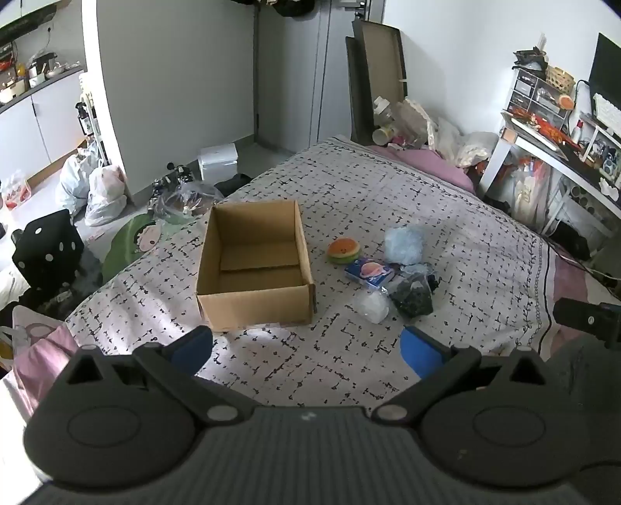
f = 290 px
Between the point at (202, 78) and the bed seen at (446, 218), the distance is 136.4cm.
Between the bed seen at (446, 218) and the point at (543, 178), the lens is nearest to the bed seen at (446, 218).
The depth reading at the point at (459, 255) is 53.4cm.
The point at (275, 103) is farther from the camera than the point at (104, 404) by 148.8cm.
